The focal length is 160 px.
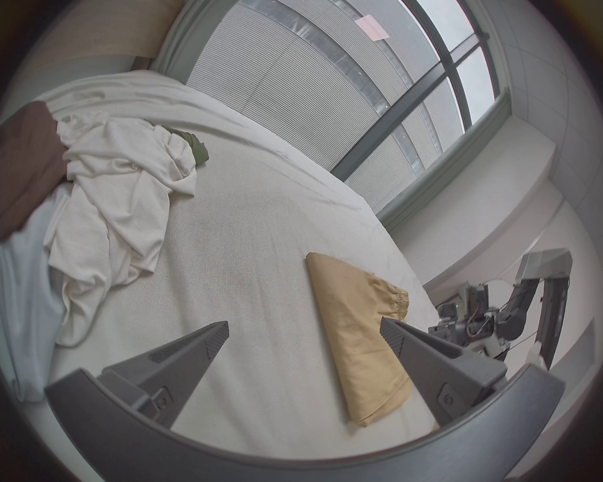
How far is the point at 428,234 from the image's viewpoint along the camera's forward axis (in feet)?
5.11

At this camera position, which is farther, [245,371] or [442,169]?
[442,169]

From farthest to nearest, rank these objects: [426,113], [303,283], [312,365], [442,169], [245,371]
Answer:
[442,169]
[426,113]
[303,283]
[312,365]
[245,371]

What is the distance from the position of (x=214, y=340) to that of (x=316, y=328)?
16.2 centimetres

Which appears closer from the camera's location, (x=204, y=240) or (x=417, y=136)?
(x=204, y=240)

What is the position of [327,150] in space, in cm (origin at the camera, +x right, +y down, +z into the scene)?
(21.1, -75.4, 122.6)

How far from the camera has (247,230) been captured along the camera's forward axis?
0.24m

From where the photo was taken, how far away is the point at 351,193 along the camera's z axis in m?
1.17

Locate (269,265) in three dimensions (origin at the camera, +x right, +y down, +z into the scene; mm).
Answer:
(-45, 34, 226)

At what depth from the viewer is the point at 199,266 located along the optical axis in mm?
158

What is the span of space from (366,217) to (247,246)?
85.2 centimetres

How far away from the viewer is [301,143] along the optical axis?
1.13 m

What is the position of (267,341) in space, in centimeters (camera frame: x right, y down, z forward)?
(-3.6, 10.6, 15.4)

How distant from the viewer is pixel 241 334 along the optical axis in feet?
0.47

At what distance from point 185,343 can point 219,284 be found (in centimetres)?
11.1

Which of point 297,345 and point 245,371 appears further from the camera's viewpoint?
point 297,345

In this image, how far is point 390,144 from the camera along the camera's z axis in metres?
1.17

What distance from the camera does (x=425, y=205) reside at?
1.61 meters

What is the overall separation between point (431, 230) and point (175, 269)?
212.7 centimetres

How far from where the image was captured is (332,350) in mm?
185

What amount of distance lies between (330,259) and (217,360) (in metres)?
0.22

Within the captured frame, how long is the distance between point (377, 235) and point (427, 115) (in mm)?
1315

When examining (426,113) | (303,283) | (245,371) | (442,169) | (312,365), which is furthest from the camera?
(442,169)
